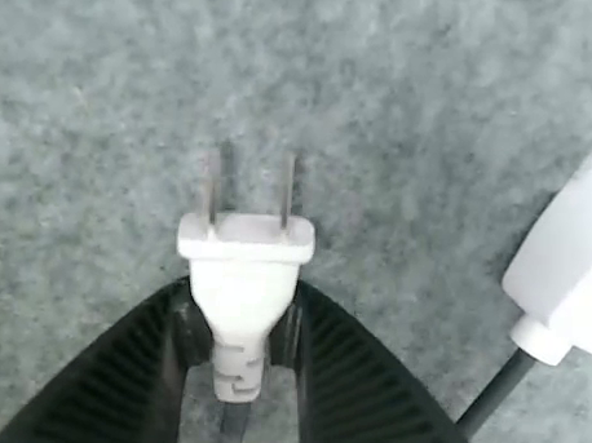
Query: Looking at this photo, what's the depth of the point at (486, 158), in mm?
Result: Looks like 116 mm.
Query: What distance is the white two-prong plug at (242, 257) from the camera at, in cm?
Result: 10.8 cm from the camera.
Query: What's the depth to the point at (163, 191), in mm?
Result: Somewhere near 107 mm.
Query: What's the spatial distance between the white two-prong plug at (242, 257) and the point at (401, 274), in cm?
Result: Somewhere around 3.6 cm.
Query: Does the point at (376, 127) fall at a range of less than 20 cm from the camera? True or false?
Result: True.
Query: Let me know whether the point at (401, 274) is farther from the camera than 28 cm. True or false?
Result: False.
